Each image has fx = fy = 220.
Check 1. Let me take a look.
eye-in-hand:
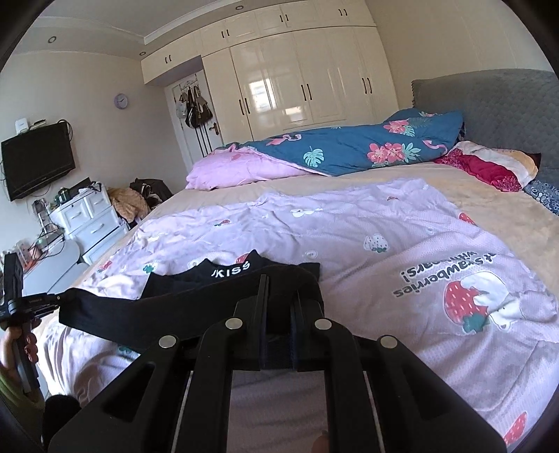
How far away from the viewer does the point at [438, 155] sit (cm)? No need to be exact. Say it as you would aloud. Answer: Eighty-seven centimetres.
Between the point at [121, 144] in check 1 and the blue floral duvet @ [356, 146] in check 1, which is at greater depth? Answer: The point at [121, 144] in check 1.
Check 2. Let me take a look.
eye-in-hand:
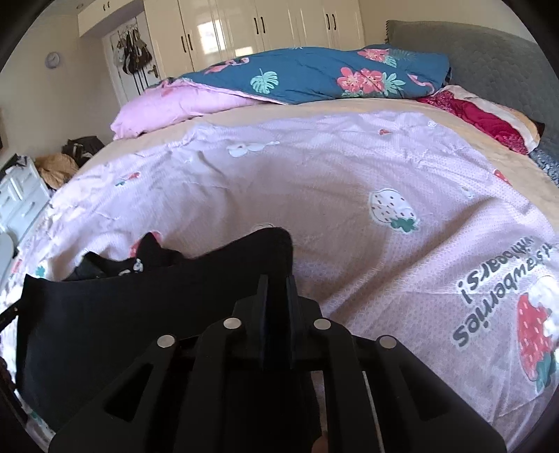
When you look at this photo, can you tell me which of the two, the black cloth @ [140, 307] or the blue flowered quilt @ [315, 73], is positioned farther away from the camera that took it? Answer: The blue flowered quilt.
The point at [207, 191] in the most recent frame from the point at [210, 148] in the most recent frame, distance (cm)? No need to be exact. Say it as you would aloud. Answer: Fifteen centimetres.
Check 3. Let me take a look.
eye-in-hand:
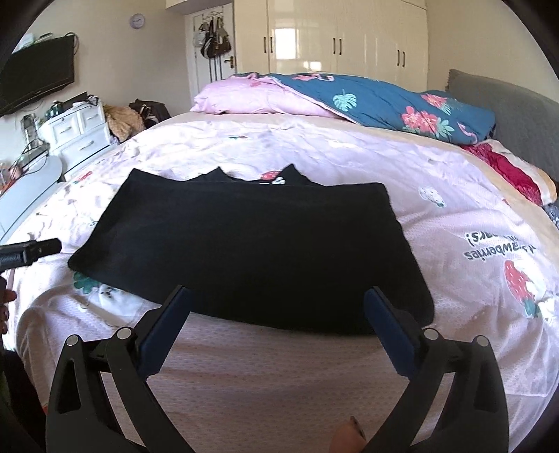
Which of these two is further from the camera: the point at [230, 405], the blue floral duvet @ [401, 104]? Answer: The blue floral duvet @ [401, 104].
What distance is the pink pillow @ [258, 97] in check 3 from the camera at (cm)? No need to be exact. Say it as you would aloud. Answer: Ninety-nine centimetres.
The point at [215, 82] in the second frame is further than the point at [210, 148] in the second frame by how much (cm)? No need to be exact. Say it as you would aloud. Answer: Thirty-five centimetres.
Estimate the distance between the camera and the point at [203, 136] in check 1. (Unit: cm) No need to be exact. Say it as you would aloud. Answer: Three hundred four centimetres.
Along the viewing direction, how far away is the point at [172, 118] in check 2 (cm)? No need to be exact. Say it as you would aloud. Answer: Eighty-two centimetres.
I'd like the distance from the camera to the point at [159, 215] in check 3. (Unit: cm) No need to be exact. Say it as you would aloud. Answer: Twenty-six centimetres.
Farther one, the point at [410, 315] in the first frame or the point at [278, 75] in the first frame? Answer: The point at [278, 75] in the first frame.
